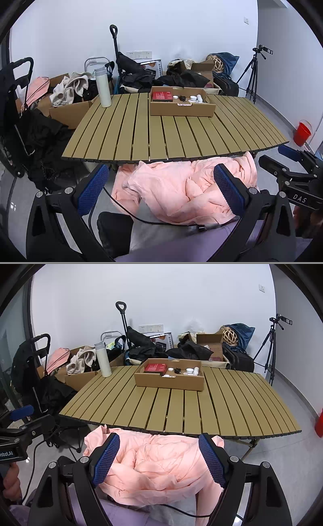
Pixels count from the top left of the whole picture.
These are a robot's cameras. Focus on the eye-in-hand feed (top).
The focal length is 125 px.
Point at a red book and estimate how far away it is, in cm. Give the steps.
Pixel: (161, 96)
Endpoints: (151, 96), (172, 96)
Span in pixels = 172 - 151 = 21 px
Real span ≈ 10.7 cm
Distance = focal length * real span / span in pixels = 125 * 10.7 / 21 = 63.7 cm
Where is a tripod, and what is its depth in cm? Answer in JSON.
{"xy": [252, 76], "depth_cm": 102.4}
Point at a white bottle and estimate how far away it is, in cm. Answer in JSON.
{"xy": [103, 87], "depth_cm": 52.9}
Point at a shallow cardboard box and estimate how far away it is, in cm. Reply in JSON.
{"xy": [181, 110], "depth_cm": 54.4}
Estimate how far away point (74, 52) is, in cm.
80.3
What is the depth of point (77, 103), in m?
0.633
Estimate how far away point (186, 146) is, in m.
0.427
